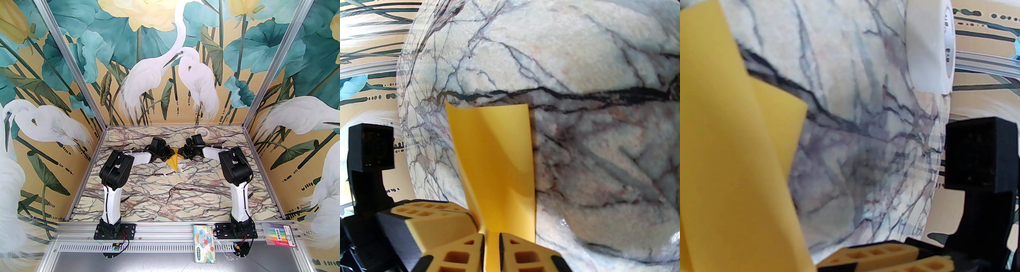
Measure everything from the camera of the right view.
Distance of the tape roll @ (929, 42) from the lens (m)? Digits only.
=> 0.245
When you look at this photo, can you tell me which of the two, the point at (906, 233) or the point at (724, 75), is positioned farther away from the camera that took it?
=> point at (906, 233)
Work out how far the point at (864, 223) is from the camera's viewpoint. (Unit: m) Digits only.
=> 0.231
Camera-to-point at (795, 175) range (m)? Digits only.
=> 0.133
For this image, determine the depth of the point at (712, 263). (Unit: m) Digits only.
=> 0.068
Depth estimate for the point at (687, 164), please. (Unit: m) Digits only.
=> 0.063
